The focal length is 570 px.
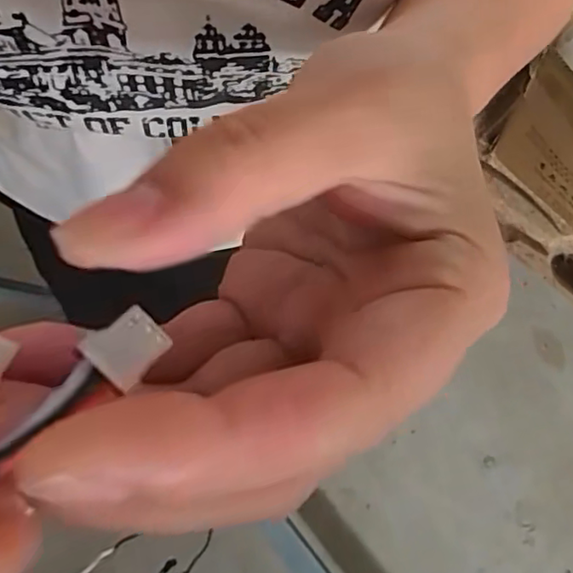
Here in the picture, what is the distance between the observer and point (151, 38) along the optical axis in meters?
0.227

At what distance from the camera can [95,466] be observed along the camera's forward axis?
0.083m

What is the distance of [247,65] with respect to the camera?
0.245 metres

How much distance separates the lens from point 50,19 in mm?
217

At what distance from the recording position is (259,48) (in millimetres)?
232

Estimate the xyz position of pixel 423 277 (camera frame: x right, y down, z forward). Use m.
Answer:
(0.029, -0.002, 0.115)

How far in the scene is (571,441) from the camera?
1204mm

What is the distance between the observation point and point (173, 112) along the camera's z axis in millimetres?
293

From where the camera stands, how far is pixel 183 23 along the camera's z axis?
22.0 centimetres

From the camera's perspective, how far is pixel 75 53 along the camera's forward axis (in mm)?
238
